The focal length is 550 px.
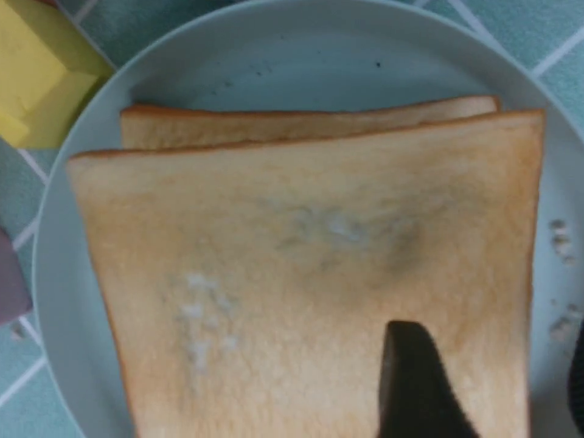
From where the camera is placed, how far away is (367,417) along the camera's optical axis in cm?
15.2

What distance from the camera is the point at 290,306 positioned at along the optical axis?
148 mm

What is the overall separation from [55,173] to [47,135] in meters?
0.012

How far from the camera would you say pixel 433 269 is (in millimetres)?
143

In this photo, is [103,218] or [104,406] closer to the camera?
[103,218]

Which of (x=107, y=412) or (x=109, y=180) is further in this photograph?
(x=107, y=412)

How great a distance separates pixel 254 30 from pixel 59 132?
0.070 metres

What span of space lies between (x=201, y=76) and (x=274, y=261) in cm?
7.4

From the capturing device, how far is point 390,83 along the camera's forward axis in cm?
17.6

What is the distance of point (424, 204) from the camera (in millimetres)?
141

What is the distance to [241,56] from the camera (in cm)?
17.9

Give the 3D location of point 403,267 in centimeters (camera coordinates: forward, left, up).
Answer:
(14.4, -2.9, -1.3)

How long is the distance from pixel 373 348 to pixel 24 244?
0.437ft

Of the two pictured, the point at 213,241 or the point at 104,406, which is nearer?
the point at 213,241

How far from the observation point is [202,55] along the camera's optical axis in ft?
0.576

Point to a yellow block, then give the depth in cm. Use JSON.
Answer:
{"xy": [15, 66], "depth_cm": 14.9}

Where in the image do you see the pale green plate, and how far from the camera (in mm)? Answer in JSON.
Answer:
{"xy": [319, 60], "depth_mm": 176}

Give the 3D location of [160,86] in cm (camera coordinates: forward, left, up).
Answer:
(17.9, 4.3, 4.3)

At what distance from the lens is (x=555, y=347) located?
0.598ft
